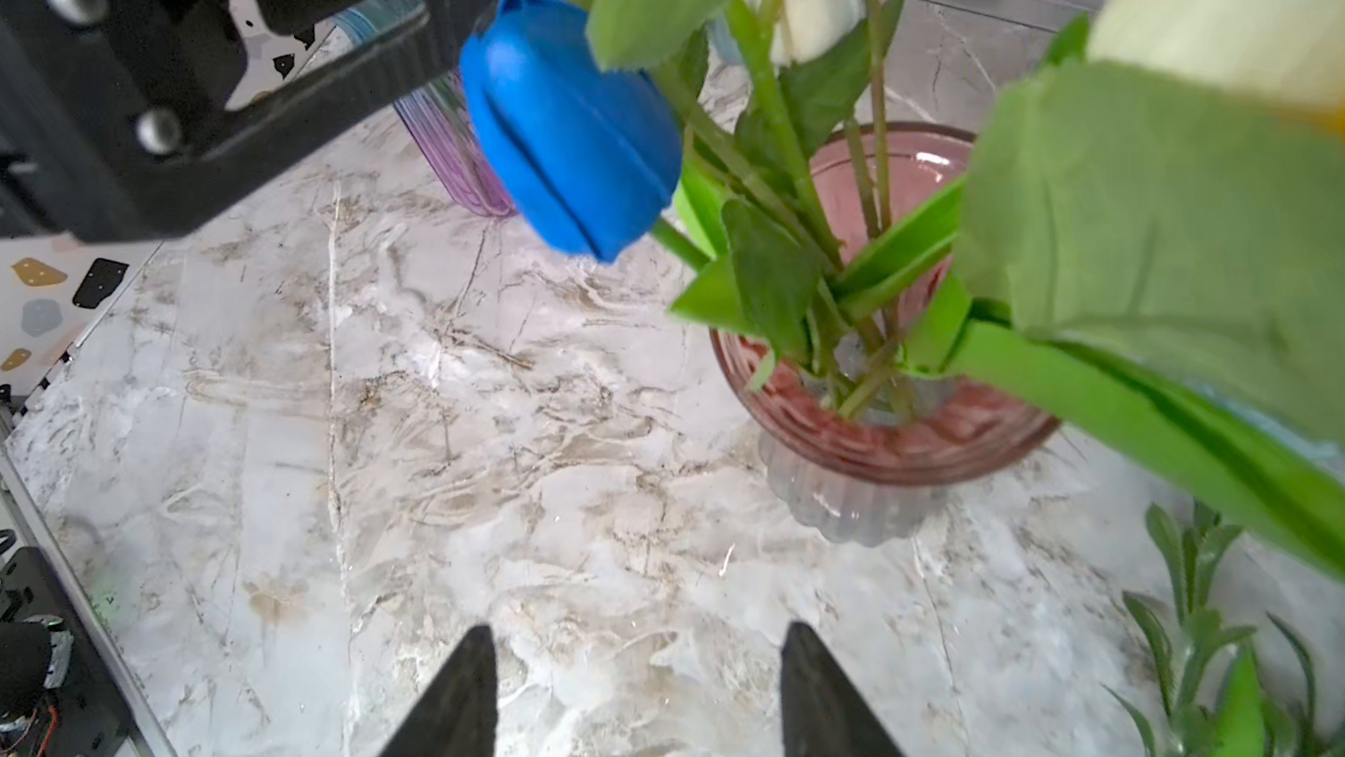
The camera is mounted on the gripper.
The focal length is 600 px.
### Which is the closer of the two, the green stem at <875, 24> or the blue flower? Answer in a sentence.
When the green stem at <875, 24> and the blue flower are compared by distance to the camera, the closer is the blue flower.

